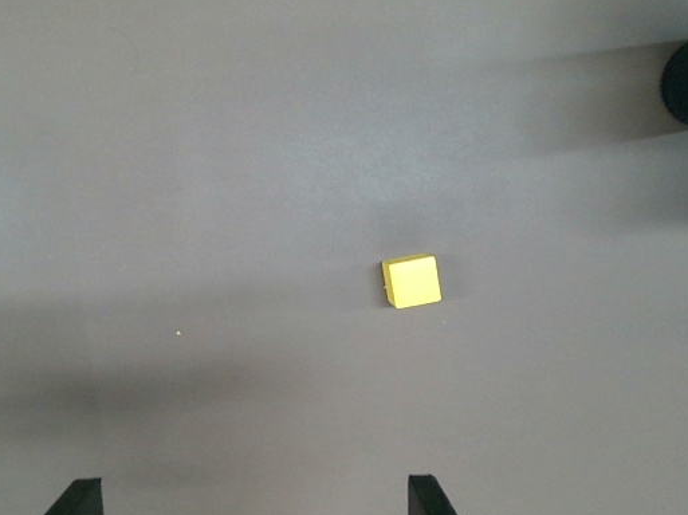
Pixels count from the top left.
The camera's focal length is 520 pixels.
- how far sideways is the block at (412, 280) from the tool tip
(Unit: cm)
- right 14.2 centimeters
- Ignoring left-right and up-down, how far ahead of the fingers along the approach axis is the block at (412, 280)? (Unit: cm)
- 38.5 centimeters
- In the gripper's frame, where vertically is the block at (412, 280) compared with the gripper's line of pointing? (Unit: cm)
- up 3.2 centimeters
